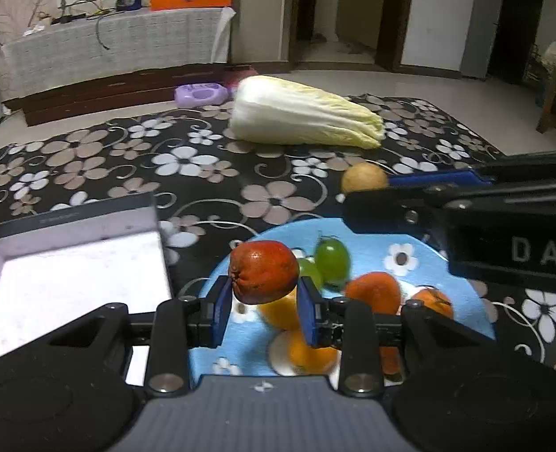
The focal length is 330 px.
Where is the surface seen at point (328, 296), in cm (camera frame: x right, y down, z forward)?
(3.8, 5.3, 24.4)

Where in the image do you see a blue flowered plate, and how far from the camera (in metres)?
(434, 259), 0.243 metres

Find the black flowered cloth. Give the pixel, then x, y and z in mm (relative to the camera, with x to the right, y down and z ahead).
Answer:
(88, 164), at (-240, -76, 365)

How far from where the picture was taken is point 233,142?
1.376 feet

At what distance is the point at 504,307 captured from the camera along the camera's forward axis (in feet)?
0.805

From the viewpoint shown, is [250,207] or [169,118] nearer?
[250,207]

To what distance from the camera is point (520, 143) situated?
1.703 meters

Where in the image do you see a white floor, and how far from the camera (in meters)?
(70, 279), 0.235 meters

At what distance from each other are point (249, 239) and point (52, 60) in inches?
64.36

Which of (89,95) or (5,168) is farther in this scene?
(89,95)

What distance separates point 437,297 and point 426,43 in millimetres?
2874

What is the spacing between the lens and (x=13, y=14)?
46.07 inches

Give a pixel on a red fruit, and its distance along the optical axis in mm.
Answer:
(263, 271), 149 mm

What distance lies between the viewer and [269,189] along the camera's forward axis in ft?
1.144

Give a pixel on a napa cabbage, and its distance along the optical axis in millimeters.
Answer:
(301, 113), 377 millimeters

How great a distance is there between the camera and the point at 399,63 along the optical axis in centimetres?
236.7

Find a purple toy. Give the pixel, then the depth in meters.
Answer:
(201, 94), 1.498 meters

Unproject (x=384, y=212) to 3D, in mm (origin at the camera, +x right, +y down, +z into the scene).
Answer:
(40, -5, 120)

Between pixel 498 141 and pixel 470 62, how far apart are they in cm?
154.1

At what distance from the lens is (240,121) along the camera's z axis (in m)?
0.376

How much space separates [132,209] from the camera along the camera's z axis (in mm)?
263

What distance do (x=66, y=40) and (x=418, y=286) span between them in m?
1.730

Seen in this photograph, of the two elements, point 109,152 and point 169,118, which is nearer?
point 109,152
